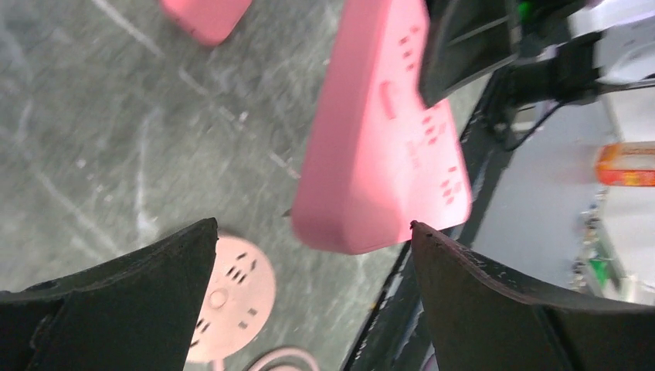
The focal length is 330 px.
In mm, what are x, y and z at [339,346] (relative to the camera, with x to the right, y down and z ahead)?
(15, 180, 377)

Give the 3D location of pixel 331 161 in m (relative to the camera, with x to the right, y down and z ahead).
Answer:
(0.002, -0.011, 0.135)

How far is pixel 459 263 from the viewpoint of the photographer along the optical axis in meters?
0.095

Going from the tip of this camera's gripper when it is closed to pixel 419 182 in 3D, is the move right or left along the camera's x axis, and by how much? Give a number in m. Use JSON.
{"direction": "right", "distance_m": 0.054}

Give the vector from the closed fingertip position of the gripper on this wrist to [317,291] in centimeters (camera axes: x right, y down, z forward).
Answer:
(-0.4, 9.3, 20.6)

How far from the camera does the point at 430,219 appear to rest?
0.180 meters

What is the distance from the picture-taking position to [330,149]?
13.8cm

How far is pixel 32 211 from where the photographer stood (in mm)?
221

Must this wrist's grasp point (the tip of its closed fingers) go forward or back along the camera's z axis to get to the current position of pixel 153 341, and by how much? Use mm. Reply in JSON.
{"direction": "back", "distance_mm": 54}

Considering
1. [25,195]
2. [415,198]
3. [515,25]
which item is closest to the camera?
[415,198]

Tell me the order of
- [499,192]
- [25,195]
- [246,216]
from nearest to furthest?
1. [25,195]
2. [246,216]
3. [499,192]

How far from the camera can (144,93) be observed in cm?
25.6

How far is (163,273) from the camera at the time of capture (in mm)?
101

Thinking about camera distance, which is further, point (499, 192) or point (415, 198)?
point (499, 192)

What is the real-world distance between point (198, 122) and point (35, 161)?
11.2 centimetres

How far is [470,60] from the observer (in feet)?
0.614

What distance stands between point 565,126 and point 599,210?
29.9cm

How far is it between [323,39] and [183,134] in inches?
6.88

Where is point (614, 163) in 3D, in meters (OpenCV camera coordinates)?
(0.666, -0.056, 0.763)

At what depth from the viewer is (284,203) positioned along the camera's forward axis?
1.078 ft

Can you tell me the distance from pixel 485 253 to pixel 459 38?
0.441 m

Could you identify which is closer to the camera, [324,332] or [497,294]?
[497,294]

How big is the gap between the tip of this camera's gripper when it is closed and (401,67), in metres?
0.083

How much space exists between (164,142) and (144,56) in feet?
0.218

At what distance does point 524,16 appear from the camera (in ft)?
0.929

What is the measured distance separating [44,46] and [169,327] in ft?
0.749

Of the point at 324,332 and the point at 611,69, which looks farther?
the point at 611,69
